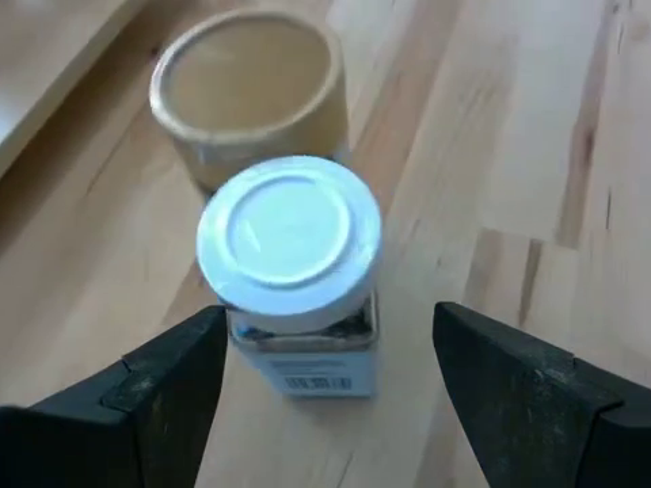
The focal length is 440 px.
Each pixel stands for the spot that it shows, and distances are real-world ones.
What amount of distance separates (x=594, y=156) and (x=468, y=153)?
0.062 meters

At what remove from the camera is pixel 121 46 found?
326mm

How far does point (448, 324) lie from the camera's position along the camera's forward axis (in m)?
0.100

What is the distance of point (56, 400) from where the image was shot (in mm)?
59

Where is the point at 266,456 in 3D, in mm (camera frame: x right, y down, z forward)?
(-25, 91, 185)

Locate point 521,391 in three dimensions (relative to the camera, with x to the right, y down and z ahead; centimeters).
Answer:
(3.2, 2.4, 7.4)

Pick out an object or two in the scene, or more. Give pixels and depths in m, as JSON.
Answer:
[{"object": "tan jar", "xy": [243, 88], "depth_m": 0.140}, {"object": "white-lidded jar", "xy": [289, 244], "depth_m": 0.104}]

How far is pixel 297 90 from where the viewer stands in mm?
136

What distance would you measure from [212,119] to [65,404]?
9.8 centimetres

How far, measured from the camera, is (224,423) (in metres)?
0.192

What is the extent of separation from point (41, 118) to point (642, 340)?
1.059ft

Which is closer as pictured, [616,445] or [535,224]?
[616,445]

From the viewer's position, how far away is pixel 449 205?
9.20 inches

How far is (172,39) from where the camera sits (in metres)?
0.324

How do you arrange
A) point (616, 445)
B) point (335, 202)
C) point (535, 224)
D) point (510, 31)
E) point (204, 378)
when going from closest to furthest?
point (616, 445) → point (204, 378) → point (335, 202) → point (535, 224) → point (510, 31)

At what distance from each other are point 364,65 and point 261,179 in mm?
207

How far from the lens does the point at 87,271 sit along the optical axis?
23.4 centimetres

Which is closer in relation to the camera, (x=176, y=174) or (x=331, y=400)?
(x=331, y=400)
